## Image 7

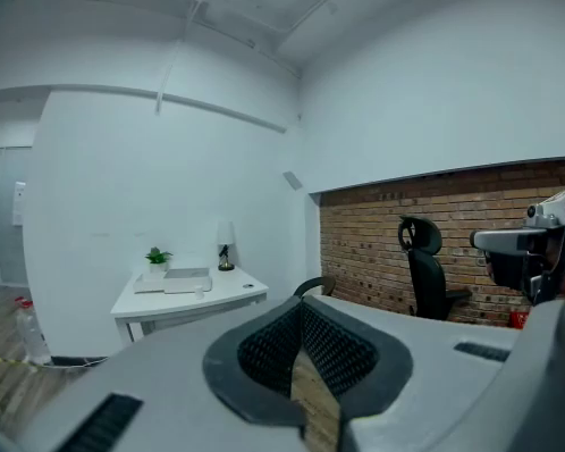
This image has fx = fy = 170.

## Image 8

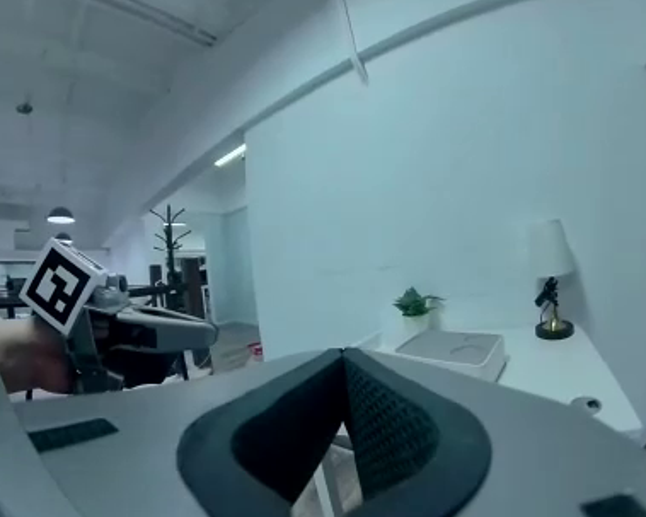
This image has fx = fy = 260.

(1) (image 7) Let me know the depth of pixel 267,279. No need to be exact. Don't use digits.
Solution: one hundred sixty-eight centimetres
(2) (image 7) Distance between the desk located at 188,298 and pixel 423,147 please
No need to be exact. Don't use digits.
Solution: one hundred sixty-five centimetres
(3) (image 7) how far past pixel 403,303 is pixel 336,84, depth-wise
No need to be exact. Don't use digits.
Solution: twenty-two centimetres
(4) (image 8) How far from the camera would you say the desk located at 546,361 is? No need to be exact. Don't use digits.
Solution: fifty-four centimetres
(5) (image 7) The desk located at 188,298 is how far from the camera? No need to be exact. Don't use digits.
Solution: eighty centimetres
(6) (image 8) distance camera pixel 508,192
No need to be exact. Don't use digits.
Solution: eighty centimetres
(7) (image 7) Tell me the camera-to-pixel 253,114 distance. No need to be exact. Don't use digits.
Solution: one hundred forty-seven centimetres
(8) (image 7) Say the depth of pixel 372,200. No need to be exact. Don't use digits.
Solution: one hundred thirty-two centimetres
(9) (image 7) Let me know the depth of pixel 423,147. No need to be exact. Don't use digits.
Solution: eighty-four centimetres
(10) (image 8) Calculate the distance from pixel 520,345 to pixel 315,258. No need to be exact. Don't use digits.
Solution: one hundred two centimetres
